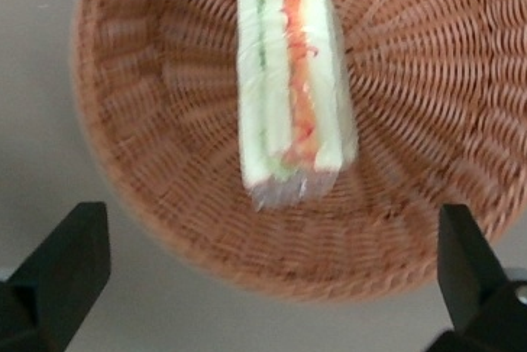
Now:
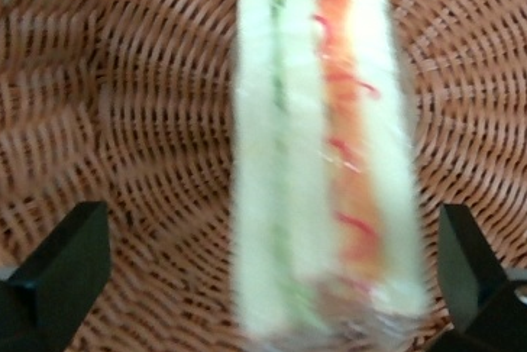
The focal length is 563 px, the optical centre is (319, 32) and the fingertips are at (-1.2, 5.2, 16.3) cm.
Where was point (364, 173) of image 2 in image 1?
[308, 99]
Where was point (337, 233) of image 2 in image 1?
[293, 132]
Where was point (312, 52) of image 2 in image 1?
[280, 32]
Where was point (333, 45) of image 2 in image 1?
[293, 27]
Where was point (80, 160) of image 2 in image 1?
[153, 113]
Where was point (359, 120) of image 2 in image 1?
[307, 71]
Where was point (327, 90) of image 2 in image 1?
[289, 54]
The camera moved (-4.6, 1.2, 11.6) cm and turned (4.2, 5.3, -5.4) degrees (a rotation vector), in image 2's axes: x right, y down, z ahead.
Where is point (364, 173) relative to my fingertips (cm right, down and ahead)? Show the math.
In image 1: (308, 99)
Lens distortion: small
With the camera's turn undone = (308, 99) rotated by (-4.2, -5.3, 5.4) degrees = (247, 138)
Disparity in x = 247 - 364 = -117 px
Pixels from centre = 247 - 319 = -72 px
Depth = (focal length * move right - pixels from centre * move ahead) / disparity = (563 * (-4.6) - (-72) * 11.6) / (-117) = (-2589.8 - (-835.2)) / (-117) = -1754.6 / (-117) = 15.0 cm
Right of the camera = (x - centre x) * depth / focal length = (364 - 319) * 15.0 / 563 = 1.2 cm
Down from the camera = (y - centre y) * depth / focal length = (173 - 32) * 15.0 / 563 = 3.8 cm
Offset = (right, down, depth) - fingertips = (1.2, 3.8, 15.0) - (-1.2, 5.2, 16.3) = (2.4, -1.4, -1.3) cm
If I closed now, would that point be between the fingertips? maybe
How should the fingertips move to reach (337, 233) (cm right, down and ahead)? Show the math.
In image 1: (293, 132)
Lens distortion: small
With the camera's turn undone = (293, 132) rotated by (-4.2, -5.3, 5.4) degrees = (228, 171)
Disparity in x = 228 - 337 = -109 px
Pixels from centre = 228 - 319 = -91 px
Depth = (focal length * move right - pixels from centre * move ahead) / disparity = (563 * (-4.6) - (-91) * 11.6) / (-109) = (-2589.8 - (-1055.6)) / (-109) = -1534.2 / (-109) = 14.1 cm
Right of the camera = (x - centre x) * depth / focal length = (337 - 319) * 14.1 / 563 = 0.5 cm
Down from the camera = (y - centre y) * depth / focal length = (233 - 32) * 14.1 / 563 = 5.0 cm
Offset = (right, down, depth) - fingertips = (0.5, 5.0, 14.1) - (-1.2, 5.2, 16.3) = (1.7, -0.2, -2.2) cm
If I closed now, would that point be between the fingertips? yes
